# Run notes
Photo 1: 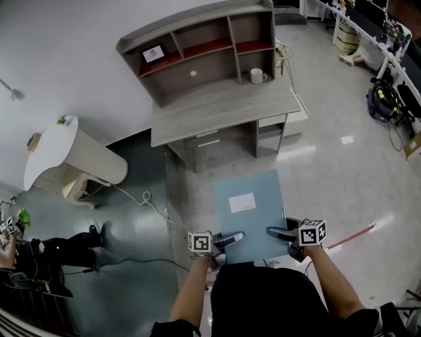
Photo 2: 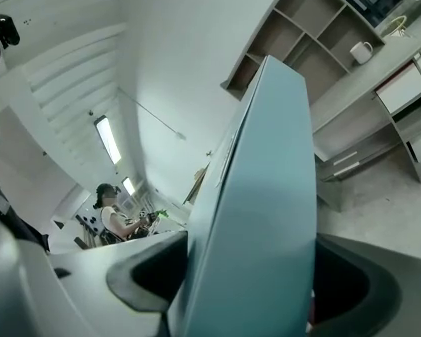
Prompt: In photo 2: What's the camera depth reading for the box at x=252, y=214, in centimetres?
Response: 8.5 cm

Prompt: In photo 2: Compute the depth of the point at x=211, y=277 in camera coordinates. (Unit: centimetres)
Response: 6.8 cm

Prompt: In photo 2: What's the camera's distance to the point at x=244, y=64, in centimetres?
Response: 94.0 cm

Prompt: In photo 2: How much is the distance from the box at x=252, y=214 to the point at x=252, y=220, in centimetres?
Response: 0.4 cm

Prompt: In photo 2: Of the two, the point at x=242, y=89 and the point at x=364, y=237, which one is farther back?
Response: The point at x=242, y=89

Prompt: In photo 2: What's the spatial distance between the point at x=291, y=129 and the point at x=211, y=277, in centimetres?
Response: 11.8 cm

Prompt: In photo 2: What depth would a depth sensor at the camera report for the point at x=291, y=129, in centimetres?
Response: 11.0 cm

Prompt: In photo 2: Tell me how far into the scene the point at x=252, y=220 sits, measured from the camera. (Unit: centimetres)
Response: 8.4 cm

